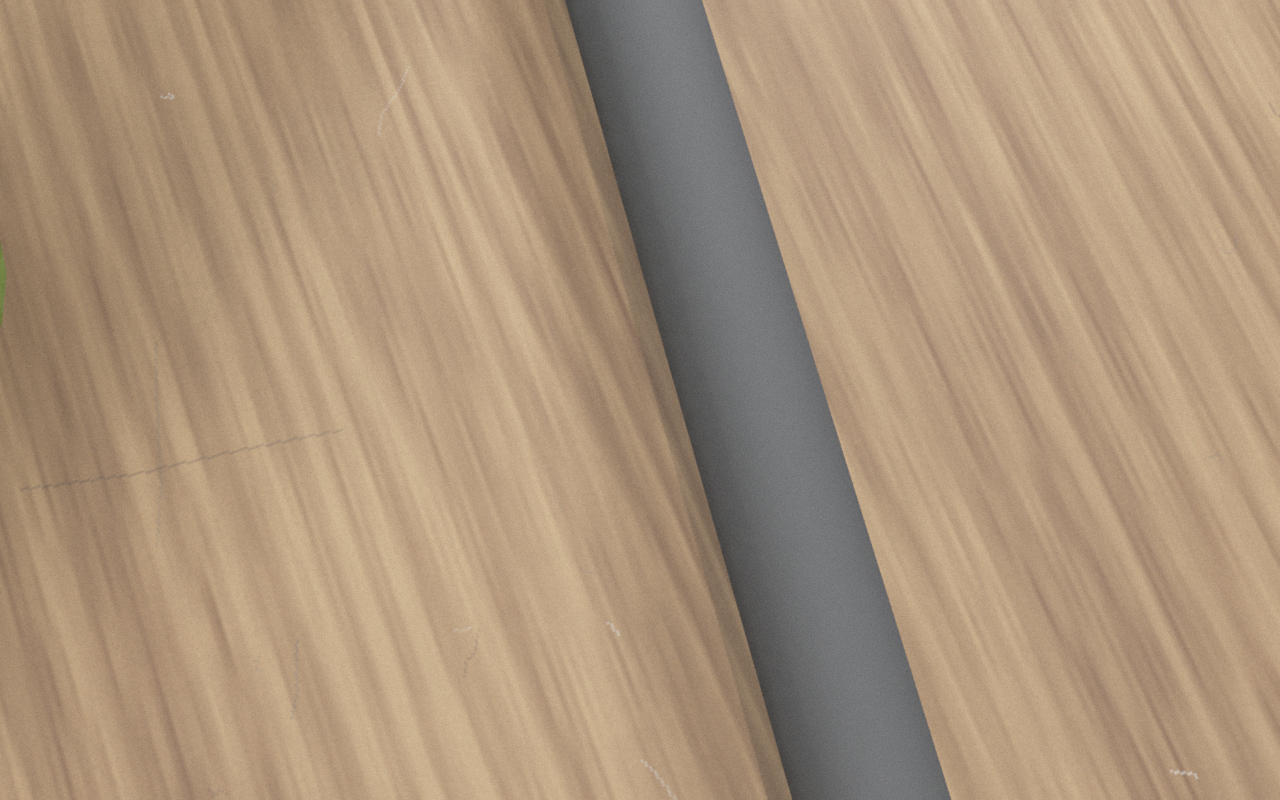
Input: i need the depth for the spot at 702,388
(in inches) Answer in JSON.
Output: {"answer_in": 9.8}
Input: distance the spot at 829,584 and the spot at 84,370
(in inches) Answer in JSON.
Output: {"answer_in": 5.6}
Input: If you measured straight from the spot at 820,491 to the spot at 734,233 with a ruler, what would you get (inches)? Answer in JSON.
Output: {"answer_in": 1.8}
